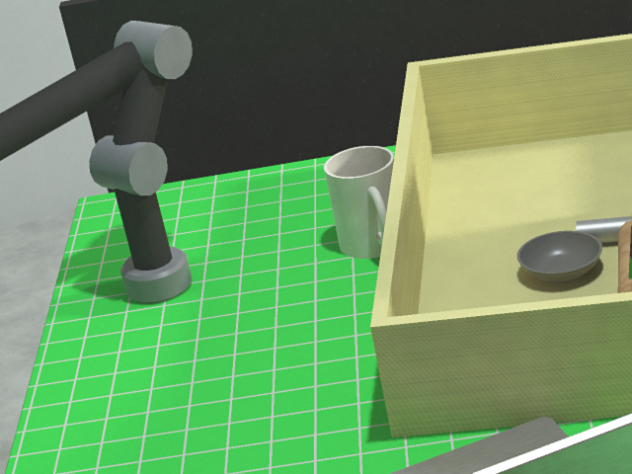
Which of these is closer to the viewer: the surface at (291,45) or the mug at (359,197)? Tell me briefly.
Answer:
The mug at (359,197) is nearer the lens.
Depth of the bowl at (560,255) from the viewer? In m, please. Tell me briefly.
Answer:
The bowl at (560,255) sits about 1.83 m away.
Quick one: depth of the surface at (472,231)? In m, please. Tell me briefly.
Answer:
Its depth is about 1.92 m.
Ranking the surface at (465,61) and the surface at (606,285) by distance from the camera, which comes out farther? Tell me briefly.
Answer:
That would be the surface at (465,61).
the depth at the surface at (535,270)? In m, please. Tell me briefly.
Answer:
The surface at (535,270) sits about 1.77 m away.
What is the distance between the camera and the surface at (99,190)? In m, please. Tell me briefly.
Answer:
Maybe 4.25 m.
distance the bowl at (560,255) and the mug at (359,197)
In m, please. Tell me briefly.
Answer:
Roughly 0.22 m in a straight line.
